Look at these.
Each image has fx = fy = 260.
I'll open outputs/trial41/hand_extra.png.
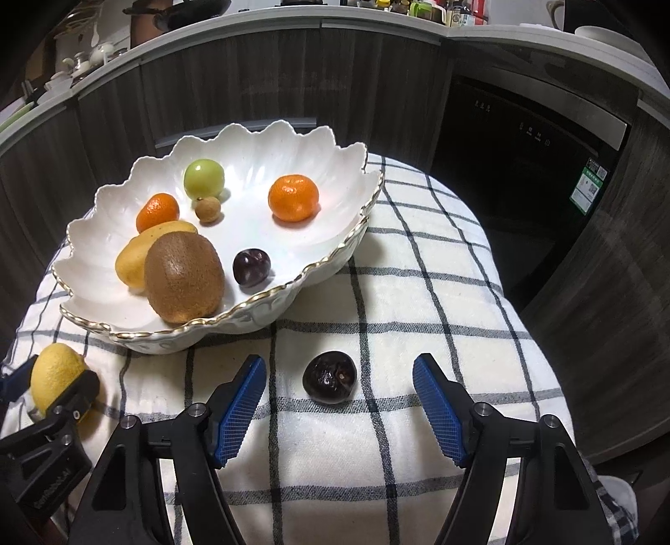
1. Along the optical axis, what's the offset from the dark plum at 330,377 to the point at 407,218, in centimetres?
13cm
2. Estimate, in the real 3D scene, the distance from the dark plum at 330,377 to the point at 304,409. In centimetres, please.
3cm
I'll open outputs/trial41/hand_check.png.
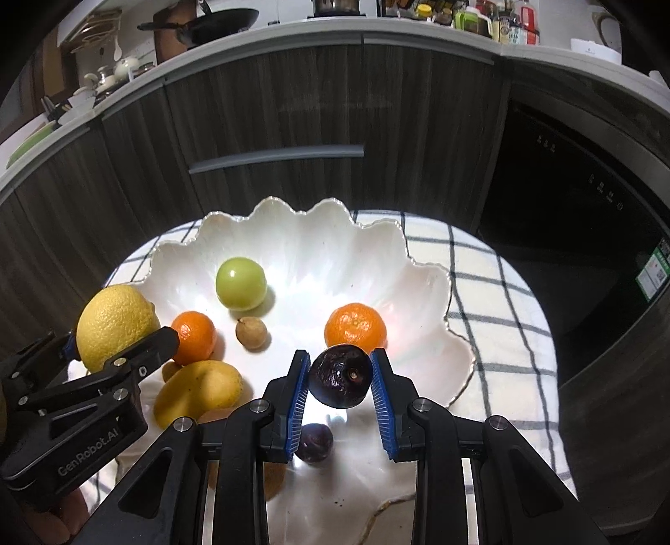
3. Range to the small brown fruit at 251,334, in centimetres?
20cm
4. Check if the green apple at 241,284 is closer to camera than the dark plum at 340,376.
no
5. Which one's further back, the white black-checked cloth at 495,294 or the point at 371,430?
the white black-checked cloth at 495,294
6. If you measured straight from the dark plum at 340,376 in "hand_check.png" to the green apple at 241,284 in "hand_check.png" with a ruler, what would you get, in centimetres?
13cm
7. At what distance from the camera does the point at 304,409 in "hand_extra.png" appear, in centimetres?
13cm
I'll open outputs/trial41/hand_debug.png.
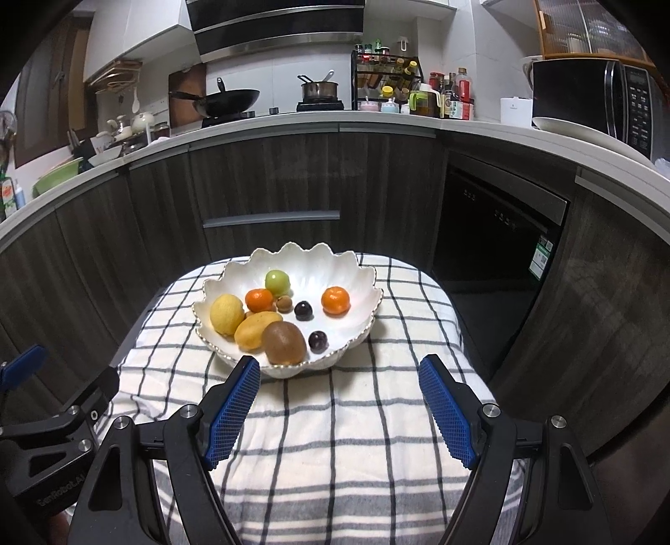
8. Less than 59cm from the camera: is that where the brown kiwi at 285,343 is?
yes
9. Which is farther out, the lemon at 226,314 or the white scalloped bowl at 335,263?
the white scalloped bowl
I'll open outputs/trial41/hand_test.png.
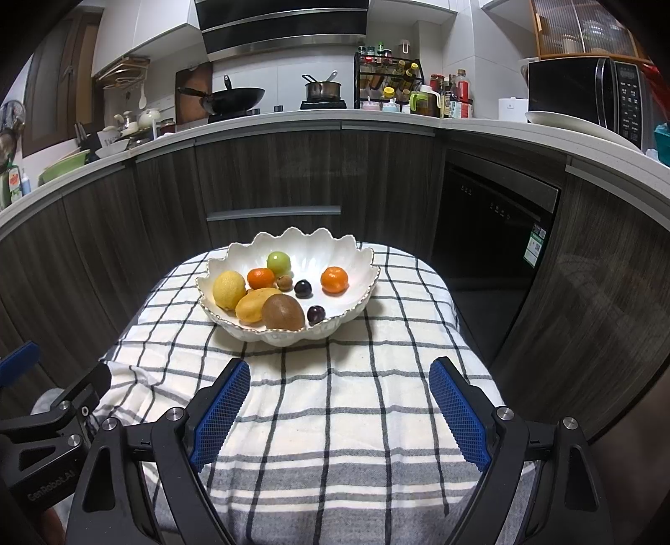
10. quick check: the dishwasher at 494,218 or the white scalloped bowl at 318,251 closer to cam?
the white scalloped bowl
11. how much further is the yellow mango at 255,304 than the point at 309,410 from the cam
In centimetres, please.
9cm
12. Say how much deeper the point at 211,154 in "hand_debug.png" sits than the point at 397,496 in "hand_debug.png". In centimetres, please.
62cm
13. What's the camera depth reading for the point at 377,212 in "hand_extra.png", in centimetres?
26cm
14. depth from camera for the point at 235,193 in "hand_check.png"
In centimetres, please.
79cm
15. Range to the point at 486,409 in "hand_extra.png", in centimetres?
7cm
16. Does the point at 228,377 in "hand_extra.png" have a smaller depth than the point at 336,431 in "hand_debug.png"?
yes
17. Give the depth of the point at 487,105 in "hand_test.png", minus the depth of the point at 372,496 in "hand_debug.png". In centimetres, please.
53cm
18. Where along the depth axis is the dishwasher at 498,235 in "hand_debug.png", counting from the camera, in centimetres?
56cm
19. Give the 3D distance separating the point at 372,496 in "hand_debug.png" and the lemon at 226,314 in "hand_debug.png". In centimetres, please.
30cm
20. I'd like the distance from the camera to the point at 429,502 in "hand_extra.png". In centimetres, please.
10cm
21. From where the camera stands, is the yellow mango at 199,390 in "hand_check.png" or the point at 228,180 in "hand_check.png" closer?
the yellow mango at 199,390 in "hand_check.png"
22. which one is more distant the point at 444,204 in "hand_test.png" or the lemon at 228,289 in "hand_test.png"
the point at 444,204 in "hand_test.png"
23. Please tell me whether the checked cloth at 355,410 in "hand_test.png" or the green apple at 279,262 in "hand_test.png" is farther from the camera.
the green apple
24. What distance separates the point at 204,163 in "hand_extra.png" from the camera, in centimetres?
22cm
